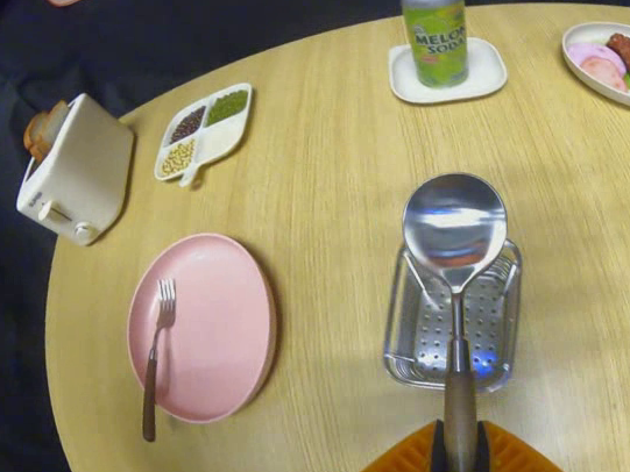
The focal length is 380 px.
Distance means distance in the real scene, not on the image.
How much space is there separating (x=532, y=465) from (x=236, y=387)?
0.303 meters

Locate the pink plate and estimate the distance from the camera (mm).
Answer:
(212, 328), 380 mm

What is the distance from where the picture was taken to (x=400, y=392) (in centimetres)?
27.8

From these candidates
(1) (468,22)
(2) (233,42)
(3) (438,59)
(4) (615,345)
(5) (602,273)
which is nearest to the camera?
(4) (615,345)

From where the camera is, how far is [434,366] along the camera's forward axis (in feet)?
0.880

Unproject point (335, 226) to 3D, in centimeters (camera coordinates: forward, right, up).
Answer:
(37.7, 2.0, 1.1)

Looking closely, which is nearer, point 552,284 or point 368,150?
point 552,284

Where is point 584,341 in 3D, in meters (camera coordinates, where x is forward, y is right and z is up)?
(0.233, 0.205, -0.095)

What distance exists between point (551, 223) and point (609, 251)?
61 millimetres

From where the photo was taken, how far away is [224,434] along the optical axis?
1.074 ft

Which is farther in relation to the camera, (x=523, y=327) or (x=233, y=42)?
(x=233, y=42)

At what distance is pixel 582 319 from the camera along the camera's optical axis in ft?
0.791

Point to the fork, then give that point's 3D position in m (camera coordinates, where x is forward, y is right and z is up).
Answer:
(156,349), at (0.390, -0.190, -0.132)

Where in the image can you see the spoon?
(457,234)

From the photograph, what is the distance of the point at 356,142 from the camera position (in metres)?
0.422

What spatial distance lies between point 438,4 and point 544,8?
353 millimetres

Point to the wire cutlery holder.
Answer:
(427, 345)

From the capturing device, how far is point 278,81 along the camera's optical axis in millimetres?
553

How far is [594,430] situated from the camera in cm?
19.6

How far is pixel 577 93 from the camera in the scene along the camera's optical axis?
34.7cm

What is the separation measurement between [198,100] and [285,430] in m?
0.596
